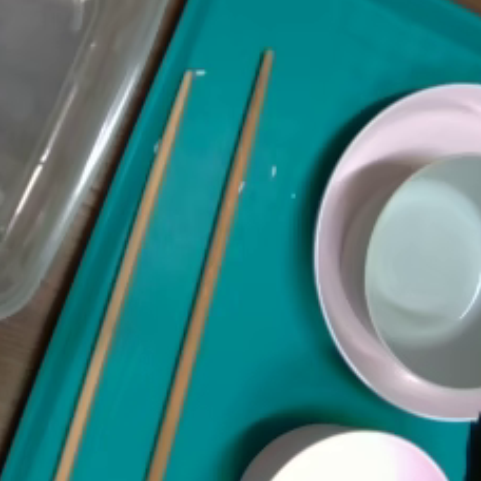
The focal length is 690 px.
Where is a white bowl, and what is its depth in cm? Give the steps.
Location: (467, 252)
Opposite edges: (467, 157), (467, 387)
Size in pixels = 387 - 157 = 230 px
Real size ≈ 12.5 cm
Depth = focal length * real size / size in pixels = 690 * 12.5 / 230 = 37.5 cm
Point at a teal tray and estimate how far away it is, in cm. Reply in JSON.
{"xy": [374, 41], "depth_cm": 38.9}
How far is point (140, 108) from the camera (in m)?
0.36
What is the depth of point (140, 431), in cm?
35.6
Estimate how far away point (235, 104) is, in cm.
37.0
